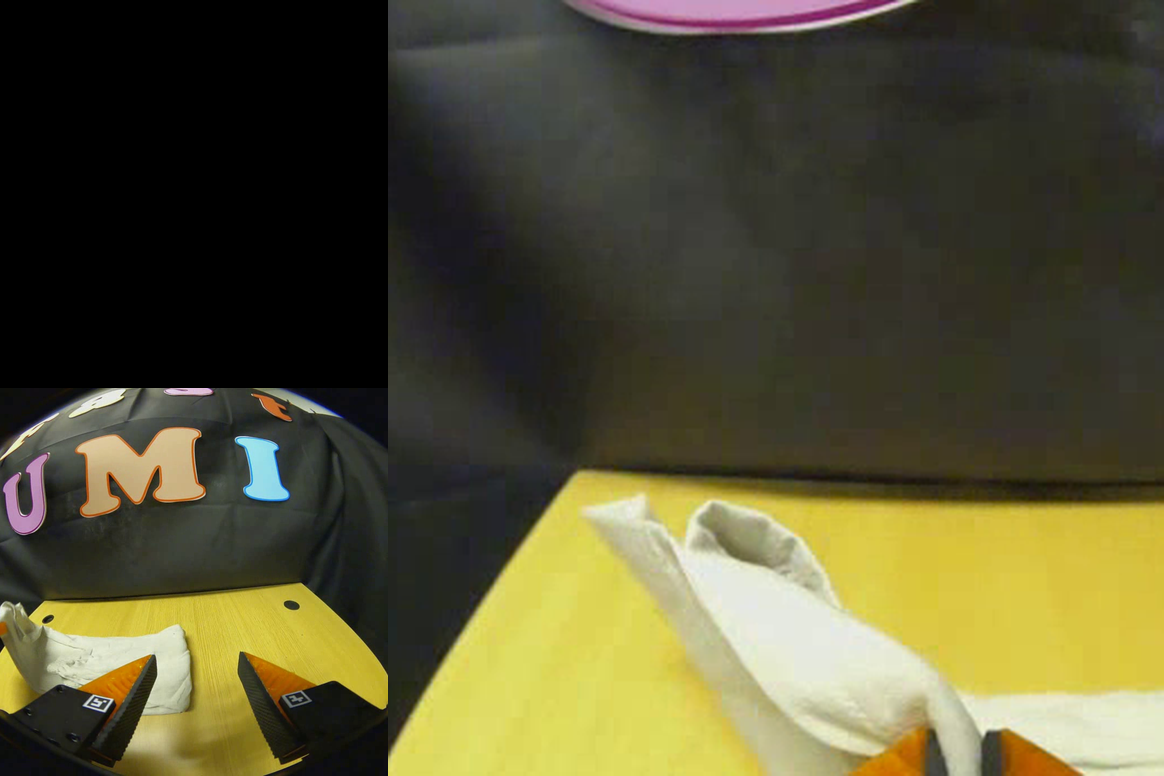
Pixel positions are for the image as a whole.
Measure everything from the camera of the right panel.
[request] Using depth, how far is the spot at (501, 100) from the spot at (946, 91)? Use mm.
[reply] 209 mm.
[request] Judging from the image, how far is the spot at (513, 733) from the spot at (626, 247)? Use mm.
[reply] 262 mm.
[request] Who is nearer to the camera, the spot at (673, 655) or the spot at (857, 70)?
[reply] The spot at (857, 70).
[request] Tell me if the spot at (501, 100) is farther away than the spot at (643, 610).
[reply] Nope.
